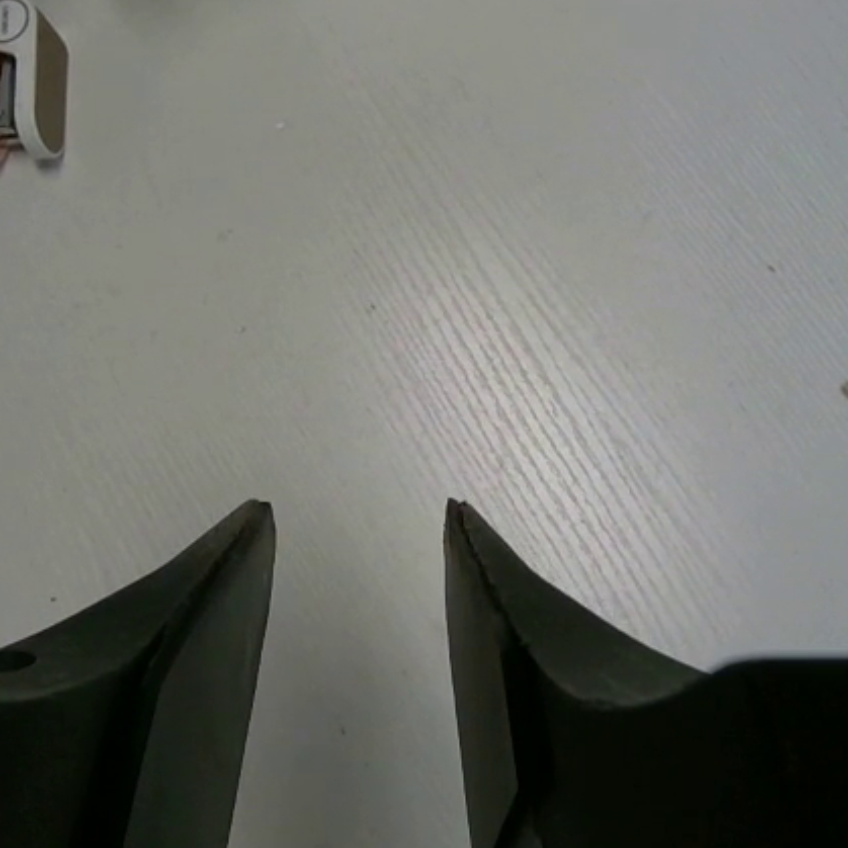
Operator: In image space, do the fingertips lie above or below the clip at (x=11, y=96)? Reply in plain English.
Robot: The fingertips appear below the clip at (x=11, y=96) in the photo.
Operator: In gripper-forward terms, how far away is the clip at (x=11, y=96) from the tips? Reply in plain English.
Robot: 23.0 centimeters more.
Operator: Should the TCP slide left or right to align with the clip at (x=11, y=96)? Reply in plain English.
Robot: Pretty sure it's left.
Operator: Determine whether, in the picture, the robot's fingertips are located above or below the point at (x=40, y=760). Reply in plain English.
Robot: The robot's fingertips appear above the point at (x=40, y=760) in the picture.
